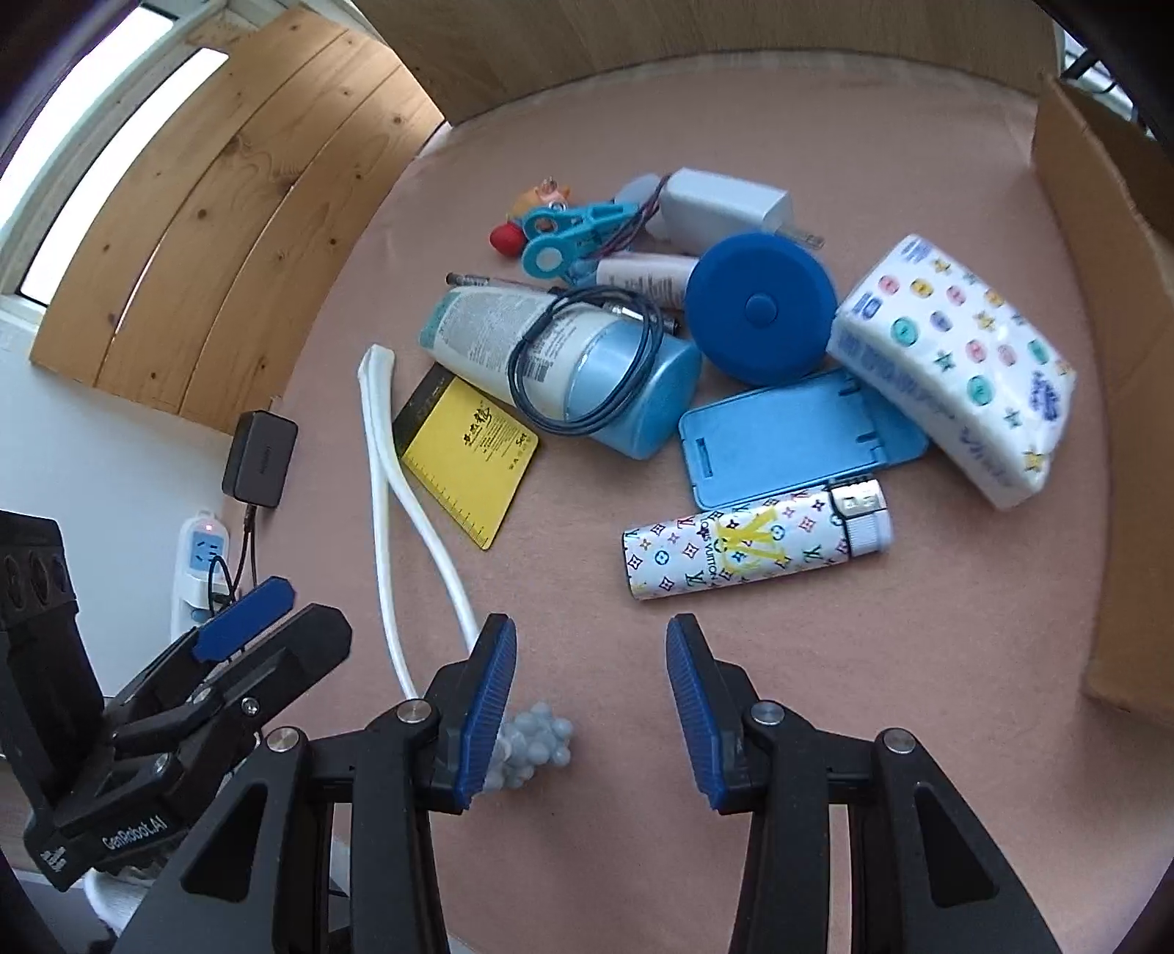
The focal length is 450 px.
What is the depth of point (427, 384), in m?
0.216
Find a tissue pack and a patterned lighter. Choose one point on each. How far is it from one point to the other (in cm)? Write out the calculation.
Tissue pack: pixel (960, 368), depth ≈ 8.1 cm
Patterned lighter: pixel (755, 544), depth ≈ 12.1 cm
Offset across the image ≈ 6.4 cm
Depth offset = 12.1 - 8.1 = 4.0 cm
Straight-line distance = √(offset across the image² + depth offset²) = √(6.4² + 4.0²) = 7.5 cm
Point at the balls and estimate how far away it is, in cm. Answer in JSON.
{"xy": [536, 740], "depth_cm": 13.4}
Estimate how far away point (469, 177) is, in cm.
26.3
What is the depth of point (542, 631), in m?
0.159
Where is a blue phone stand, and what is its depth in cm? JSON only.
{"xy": [793, 440], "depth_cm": 12.6}
